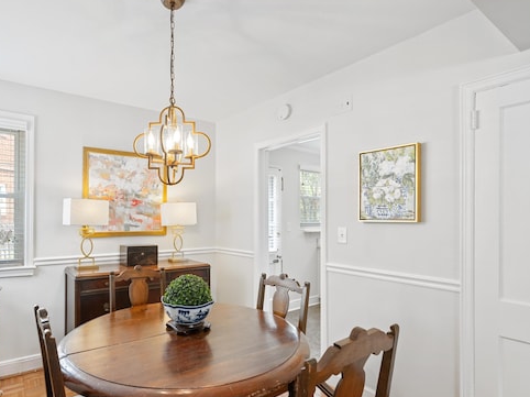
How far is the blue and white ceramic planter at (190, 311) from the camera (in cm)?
166.0
